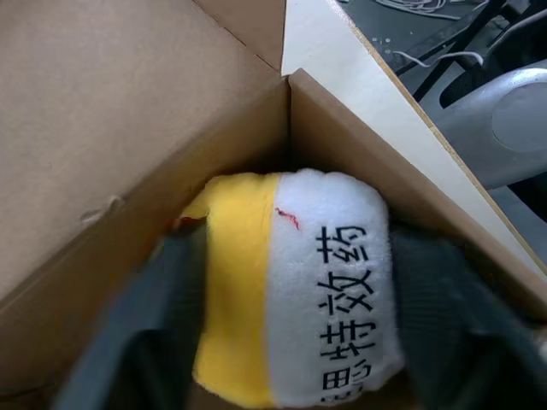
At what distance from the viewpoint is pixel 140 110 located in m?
0.093

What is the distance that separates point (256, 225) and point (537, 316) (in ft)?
0.212

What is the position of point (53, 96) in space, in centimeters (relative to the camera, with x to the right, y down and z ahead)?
(-6.3, -3.2, 9.4)

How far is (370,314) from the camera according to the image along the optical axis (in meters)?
0.084

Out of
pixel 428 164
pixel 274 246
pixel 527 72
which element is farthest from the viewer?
pixel 527 72

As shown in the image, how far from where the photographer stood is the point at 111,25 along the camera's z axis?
0.100 m

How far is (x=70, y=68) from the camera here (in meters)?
0.096

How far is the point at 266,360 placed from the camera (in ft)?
0.281

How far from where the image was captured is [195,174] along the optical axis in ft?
0.308

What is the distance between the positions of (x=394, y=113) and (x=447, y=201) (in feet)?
0.382

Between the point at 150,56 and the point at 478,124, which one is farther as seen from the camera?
the point at 478,124

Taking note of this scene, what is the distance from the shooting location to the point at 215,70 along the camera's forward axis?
0.318 ft

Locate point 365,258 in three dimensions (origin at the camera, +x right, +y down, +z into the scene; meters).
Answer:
(0.024, 0.013, 0.086)

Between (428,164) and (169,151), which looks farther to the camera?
(428,164)

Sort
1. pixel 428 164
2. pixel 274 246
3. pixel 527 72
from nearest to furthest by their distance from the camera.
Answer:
pixel 274 246 < pixel 428 164 < pixel 527 72

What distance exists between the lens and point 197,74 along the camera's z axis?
0.097m

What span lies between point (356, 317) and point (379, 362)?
13 millimetres

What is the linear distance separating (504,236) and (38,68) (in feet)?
0.626

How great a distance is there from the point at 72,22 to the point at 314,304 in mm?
109

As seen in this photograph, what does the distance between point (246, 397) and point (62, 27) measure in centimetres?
12.1

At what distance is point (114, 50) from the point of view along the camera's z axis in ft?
0.323

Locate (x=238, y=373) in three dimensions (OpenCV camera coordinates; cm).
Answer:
(-0.9, 4.5, 8.9)
